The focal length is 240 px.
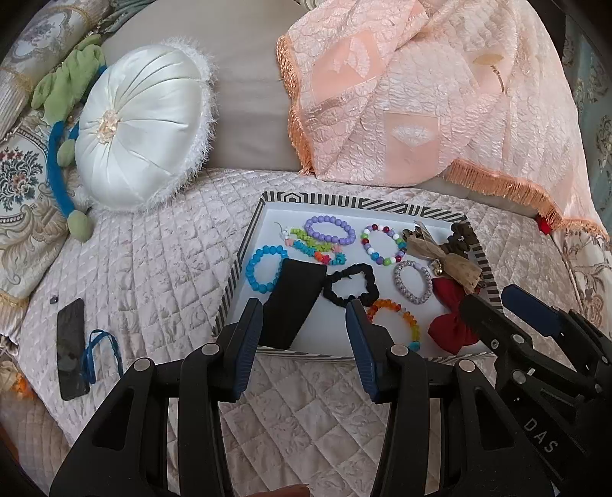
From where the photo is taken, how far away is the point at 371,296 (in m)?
0.26

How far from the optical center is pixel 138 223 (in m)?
0.36

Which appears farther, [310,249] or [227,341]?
[310,249]

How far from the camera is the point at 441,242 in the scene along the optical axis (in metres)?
0.32

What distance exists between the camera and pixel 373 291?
26.5 centimetres

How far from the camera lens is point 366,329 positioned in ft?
0.30

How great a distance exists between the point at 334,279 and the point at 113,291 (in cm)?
31.9

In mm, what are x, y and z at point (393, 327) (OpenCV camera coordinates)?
(100, 85, 239)

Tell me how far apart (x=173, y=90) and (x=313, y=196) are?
1.022ft

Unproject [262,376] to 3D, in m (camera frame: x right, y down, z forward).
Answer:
(-0.040, 0.125, 0.208)

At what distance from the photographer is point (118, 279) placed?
27.8 centimetres

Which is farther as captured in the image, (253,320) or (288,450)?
(288,450)

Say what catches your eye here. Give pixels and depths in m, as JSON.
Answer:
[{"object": "peach fringed throw", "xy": [420, 95], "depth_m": 0.304}, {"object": "round white satin cushion", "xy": [141, 126], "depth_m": 0.296}, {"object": "plain beige backrest", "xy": [244, 99], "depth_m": 0.392}, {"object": "pale pink quilted seat cover", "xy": [160, 275], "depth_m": 0.290}, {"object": "striped tray", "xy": [359, 202], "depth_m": 0.336}]

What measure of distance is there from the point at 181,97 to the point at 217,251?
0.28 metres

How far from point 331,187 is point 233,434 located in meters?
0.40

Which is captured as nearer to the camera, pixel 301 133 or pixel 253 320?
pixel 253 320

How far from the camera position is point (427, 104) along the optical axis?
30.6cm

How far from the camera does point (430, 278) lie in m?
0.27
